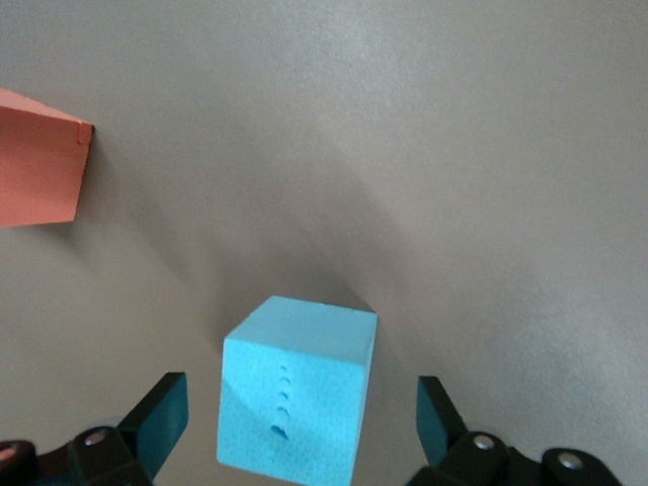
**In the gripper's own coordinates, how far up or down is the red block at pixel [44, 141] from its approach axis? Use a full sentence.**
The up/down offset of the red block at pixel [44, 141] from the tool axis, in the tool frame, is 11.2 centimeters up.

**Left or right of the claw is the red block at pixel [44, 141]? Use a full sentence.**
Relative to my fingers, the red block at pixel [44, 141] is on my left.

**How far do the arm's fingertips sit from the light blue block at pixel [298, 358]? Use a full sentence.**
The separation between the fingertips and the light blue block at pixel [298, 358] measures 2.1 centimeters.

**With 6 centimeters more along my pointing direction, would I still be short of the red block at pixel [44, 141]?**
no

